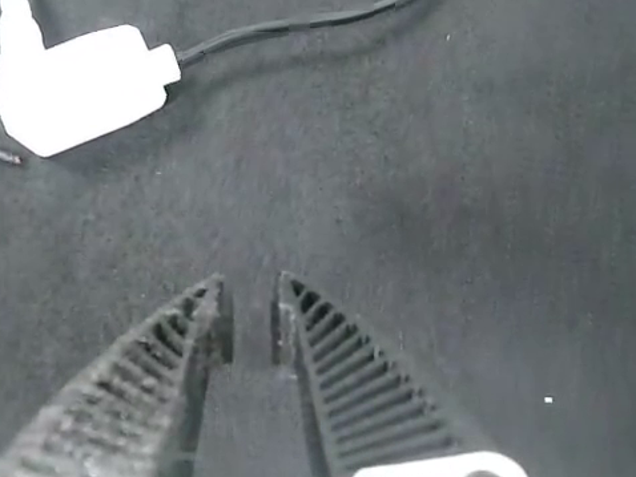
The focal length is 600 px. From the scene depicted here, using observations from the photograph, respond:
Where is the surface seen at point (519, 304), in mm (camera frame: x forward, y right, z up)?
(212, 68, -23)

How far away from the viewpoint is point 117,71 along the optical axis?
189 mm

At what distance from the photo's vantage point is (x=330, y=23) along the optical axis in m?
0.22

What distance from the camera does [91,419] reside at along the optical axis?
0.09m

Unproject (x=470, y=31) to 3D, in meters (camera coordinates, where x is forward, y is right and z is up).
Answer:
(0.219, 0.055, 0.075)

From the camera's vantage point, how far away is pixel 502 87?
0.716 ft

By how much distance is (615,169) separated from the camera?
218mm

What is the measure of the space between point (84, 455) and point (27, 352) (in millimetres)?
135

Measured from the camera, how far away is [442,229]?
0.698 feet

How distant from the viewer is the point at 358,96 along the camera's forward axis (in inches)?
8.46

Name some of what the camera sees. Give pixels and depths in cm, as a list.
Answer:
- angled socket [77, 84]: 18.7 cm

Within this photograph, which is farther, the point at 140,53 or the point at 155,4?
the point at 155,4

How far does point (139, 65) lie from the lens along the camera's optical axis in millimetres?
191

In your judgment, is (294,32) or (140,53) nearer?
(140,53)

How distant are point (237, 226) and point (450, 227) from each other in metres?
0.07

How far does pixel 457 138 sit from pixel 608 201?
5.6 centimetres

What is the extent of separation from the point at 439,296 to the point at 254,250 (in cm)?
6.5
